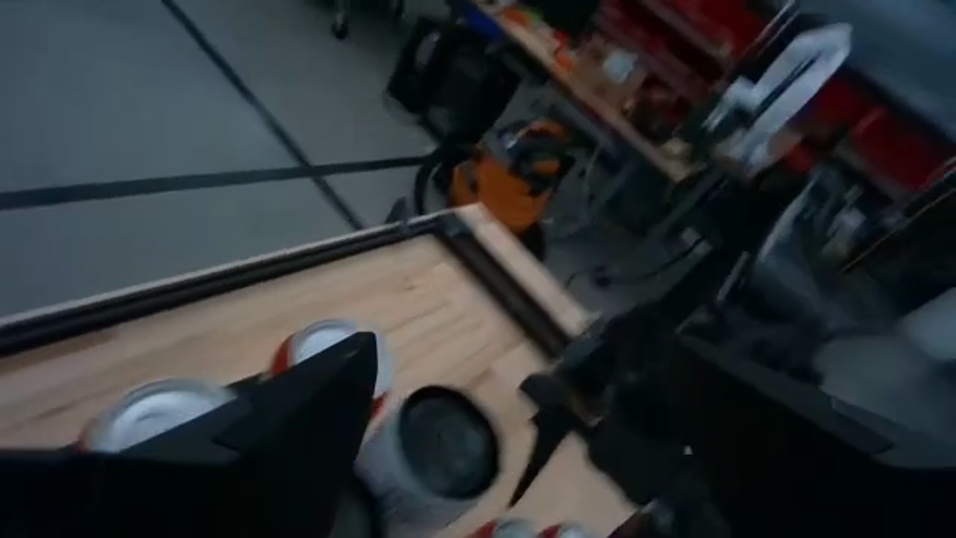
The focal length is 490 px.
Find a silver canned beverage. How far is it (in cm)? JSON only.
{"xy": [426, 464], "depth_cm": 20.2}
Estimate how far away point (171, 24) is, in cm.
235.5
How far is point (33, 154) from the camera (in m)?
1.47
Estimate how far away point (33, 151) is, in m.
1.48
